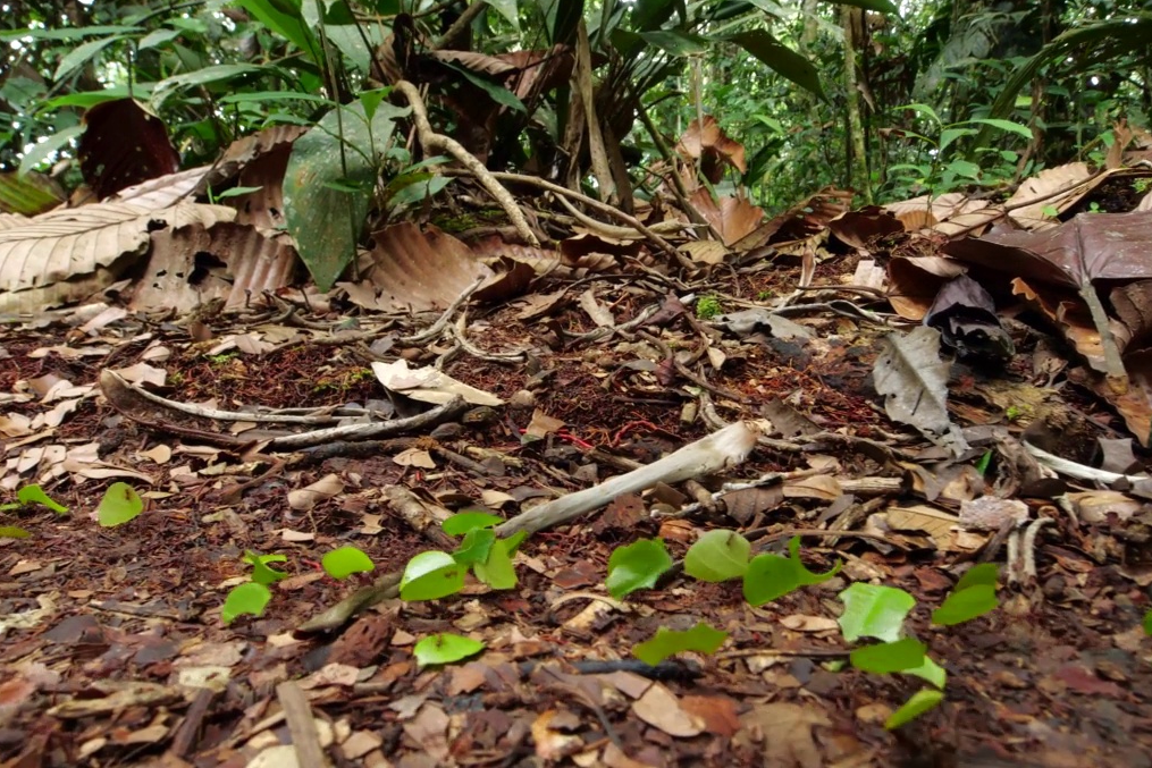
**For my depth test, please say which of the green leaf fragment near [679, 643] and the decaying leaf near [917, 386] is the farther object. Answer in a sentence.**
Of the green leaf fragment near [679, 643] and the decaying leaf near [917, 386], the camera is farther from the decaying leaf.

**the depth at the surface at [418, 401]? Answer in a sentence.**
The camera sees the surface at [418, 401] at a depth of 361 mm.

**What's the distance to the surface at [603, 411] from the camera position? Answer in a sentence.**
The camera is separated from the surface at [603, 411] by 361 mm.

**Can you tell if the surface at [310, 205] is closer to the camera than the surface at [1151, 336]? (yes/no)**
No

